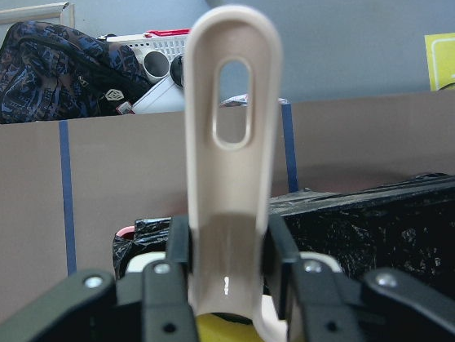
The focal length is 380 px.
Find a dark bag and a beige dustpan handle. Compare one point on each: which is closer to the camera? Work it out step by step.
Dark bag: at (53, 73), depth: about 99.7 cm
Beige dustpan handle: at (229, 175), depth: about 14.7 cm
Comparison: 14.7 < 99.7
Answer: beige dustpan handle
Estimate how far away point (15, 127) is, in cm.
40.5
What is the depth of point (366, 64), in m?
1.23
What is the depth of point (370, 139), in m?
0.38
